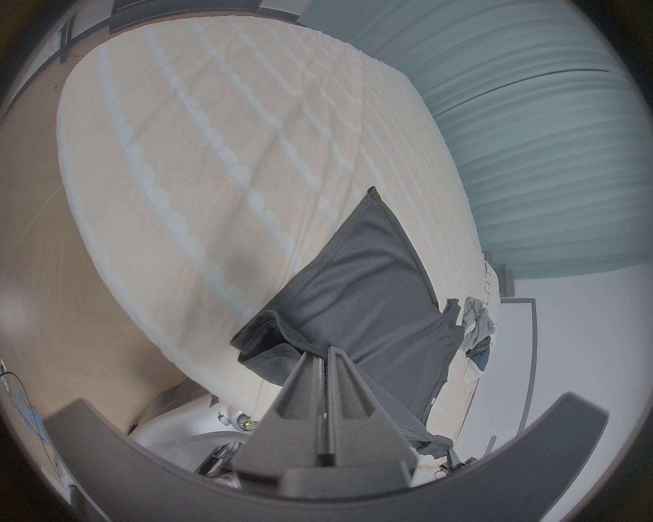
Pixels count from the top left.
Less than 200 cm between the lens and the point at x=459, y=194?
=> yep
With the point at x=200, y=280 as zero, what's the depth of the point at x=450, y=168? [centimetres] Leave out the unit.
=> 62.8
Range to the point at x=213, y=330? [centimetres] Leave out the unit.
=> 13.4
Work out which of the point at x=256, y=220 and the point at x=448, y=397 is closer to the camera.
=> point at x=256, y=220
